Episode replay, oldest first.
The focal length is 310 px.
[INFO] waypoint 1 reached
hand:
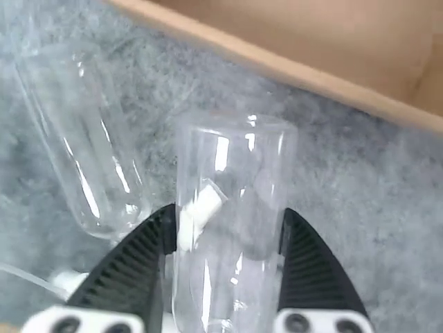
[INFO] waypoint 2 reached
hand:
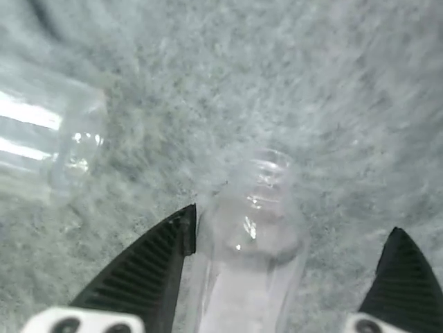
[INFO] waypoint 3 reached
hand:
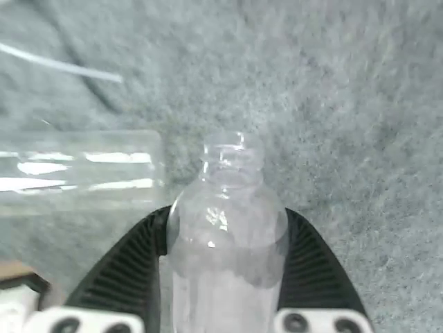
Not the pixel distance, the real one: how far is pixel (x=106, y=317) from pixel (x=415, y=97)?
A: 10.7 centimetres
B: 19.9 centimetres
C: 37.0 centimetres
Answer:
B
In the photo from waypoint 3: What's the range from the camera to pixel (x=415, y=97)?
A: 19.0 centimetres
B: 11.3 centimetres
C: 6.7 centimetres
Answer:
A
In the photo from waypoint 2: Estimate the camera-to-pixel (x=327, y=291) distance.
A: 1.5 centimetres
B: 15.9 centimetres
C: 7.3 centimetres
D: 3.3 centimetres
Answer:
B
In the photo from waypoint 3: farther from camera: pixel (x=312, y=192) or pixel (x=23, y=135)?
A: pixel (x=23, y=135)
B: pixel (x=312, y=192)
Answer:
B
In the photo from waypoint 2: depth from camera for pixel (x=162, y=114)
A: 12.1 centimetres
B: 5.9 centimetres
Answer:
A
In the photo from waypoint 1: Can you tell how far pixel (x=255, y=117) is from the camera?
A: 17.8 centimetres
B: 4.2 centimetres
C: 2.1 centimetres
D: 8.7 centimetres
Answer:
A
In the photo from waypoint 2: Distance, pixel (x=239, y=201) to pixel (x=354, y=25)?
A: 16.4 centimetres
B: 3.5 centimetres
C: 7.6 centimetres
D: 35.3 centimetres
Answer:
C
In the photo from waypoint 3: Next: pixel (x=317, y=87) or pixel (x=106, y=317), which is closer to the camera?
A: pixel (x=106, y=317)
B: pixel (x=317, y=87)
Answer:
A
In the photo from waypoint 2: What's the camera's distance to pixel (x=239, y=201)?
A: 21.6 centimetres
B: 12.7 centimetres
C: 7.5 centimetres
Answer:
B
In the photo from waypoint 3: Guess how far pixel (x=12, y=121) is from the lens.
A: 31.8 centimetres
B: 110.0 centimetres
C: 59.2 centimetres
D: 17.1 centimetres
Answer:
D
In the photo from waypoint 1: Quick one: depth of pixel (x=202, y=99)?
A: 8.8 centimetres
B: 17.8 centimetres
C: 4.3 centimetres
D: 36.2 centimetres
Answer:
B
